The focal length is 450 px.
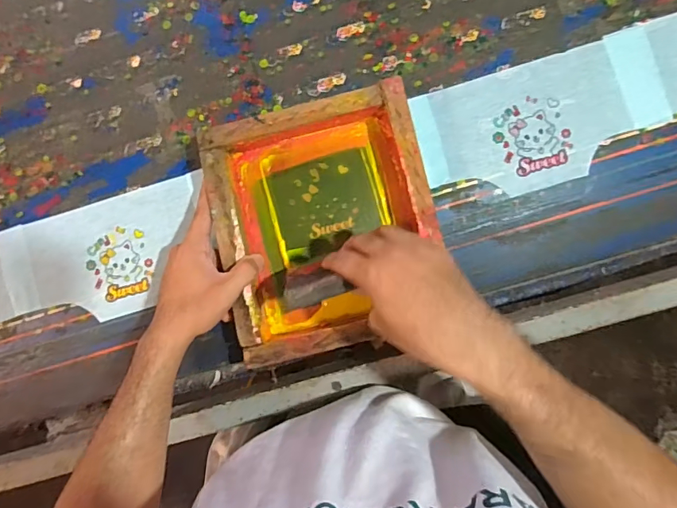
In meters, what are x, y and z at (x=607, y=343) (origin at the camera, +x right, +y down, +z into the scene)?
(0.779, 0.258, 1.379)

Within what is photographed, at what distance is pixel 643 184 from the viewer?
0.496 m

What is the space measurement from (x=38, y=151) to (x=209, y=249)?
0.264m

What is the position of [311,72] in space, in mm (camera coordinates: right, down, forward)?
(-32, -209, 510)

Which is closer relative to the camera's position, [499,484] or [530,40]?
[499,484]

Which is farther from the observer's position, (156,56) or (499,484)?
(156,56)

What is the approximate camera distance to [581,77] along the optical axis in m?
0.497

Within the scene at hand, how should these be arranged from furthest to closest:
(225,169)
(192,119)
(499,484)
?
(192,119) > (225,169) > (499,484)

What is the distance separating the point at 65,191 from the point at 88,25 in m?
0.206

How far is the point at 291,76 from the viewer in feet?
1.680

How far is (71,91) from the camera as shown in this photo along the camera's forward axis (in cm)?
52.3

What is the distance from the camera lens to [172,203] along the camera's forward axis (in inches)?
20.35

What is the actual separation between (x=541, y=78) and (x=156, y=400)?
0.520 metres

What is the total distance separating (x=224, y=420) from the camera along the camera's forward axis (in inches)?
21.09

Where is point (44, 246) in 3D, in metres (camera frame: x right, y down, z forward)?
(-0.356, -0.009, 0.527)

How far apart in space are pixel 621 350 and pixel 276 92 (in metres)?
1.326

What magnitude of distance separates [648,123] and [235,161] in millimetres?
446

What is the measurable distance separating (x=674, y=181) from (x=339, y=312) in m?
0.380

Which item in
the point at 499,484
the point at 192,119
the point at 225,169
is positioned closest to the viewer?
the point at 499,484

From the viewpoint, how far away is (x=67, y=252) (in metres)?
0.524

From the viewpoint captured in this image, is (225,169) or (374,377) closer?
(225,169)

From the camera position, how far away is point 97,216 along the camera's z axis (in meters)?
0.521

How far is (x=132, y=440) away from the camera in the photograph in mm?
410
